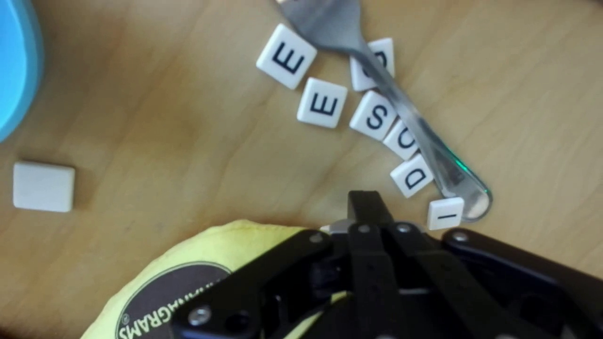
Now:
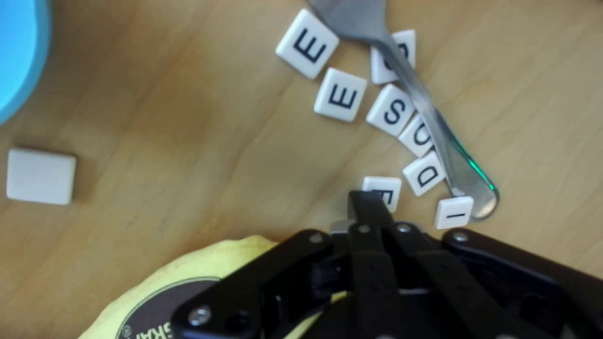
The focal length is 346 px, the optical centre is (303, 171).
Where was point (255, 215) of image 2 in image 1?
[246, 219]
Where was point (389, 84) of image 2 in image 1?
[370, 91]
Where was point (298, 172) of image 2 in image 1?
[286, 177]
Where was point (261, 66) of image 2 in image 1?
[243, 78]
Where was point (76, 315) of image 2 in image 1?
[81, 314]
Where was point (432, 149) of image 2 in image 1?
[418, 151]
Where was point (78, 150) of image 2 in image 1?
[77, 162]
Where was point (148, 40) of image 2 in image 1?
[136, 59]
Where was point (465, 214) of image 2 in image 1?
[457, 215]
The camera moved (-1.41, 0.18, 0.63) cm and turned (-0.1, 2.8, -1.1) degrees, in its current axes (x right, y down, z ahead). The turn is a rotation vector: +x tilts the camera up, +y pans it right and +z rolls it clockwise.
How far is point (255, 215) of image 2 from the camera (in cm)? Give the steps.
Same point in image 1: (246, 219)
Lens distortion: small
Without the rotation = (246, 219) rotated by (0.1, -2.8, 1.1) degrees = (228, 218)
Shift in x = 228 - 255 = -27 px
Pixels from centre = 228 - 303 = -75 px
Depth = (focal length * move right - pixels from centre * move ahead) / shift = (346 * (-1.41) - (-75) * 0.63) / (-27) = (-487.86 - (-47.25)) / (-27) = -440.61 / (-27) = 16.3 cm
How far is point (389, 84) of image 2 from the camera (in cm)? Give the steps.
Same point in image 1: (370, 91)
Lens distortion: small
Without the rotation = (370, 91) rotated by (0.1, -2.8, 1.1) degrees = (354, 92)
Shift in x = 354 - 389 = -35 px
Pixels from centre = 354 - 303 = 51 px
Depth = (focal length * move right - pixels from centre * move ahead) / shift = (346 * (-1.41) - 51 * 0.63) / (-35) = (-487.86 - 32.13) / (-35) = -519.99 / (-35) = 14.9 cm
